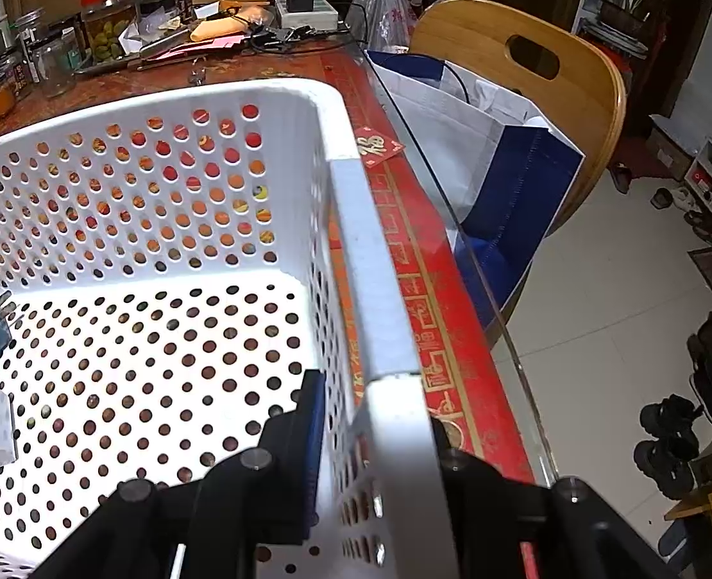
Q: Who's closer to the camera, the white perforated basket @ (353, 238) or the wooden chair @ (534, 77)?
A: the white perforated basket
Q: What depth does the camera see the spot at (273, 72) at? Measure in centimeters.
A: 45.2 cm
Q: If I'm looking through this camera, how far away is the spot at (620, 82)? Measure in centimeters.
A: 33.3 cm
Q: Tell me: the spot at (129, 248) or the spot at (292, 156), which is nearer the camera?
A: the spot at (292, 156)
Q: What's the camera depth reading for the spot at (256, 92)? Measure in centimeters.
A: 15.6 cm
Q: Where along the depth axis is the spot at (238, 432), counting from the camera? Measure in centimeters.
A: 17.7 cm
